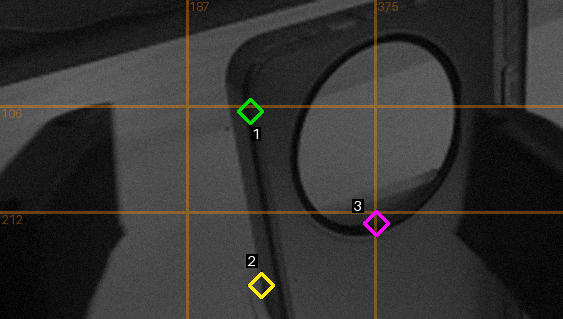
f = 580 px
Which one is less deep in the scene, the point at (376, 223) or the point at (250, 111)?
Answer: the point at (250, 111)
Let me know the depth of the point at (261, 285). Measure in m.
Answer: 0.145m
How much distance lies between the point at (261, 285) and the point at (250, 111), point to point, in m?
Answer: 0.046m
